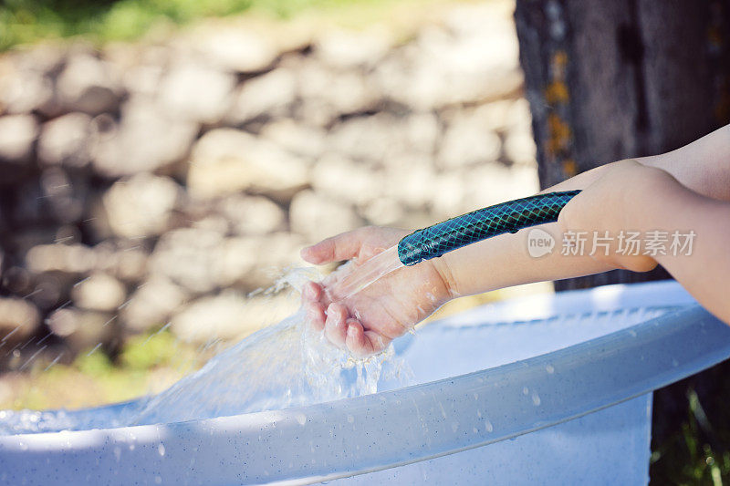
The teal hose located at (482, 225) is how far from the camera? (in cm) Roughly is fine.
The teal hose located at (482, 225) sits about 74 centimeters away.

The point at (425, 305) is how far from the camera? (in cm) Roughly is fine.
The point at (425, 305) sits about 93 centimeters away.

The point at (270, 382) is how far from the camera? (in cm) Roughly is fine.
The point at (270, 382) sits about 100 centimeters away.

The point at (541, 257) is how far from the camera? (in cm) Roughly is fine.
The point at (541, 257) sits about 86 centimeters away.

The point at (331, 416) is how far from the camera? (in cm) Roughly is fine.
The point at (331, 416) sits about 69 centimeters away.

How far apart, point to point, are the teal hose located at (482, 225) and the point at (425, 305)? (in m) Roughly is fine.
Straight line: 0.20 meters.

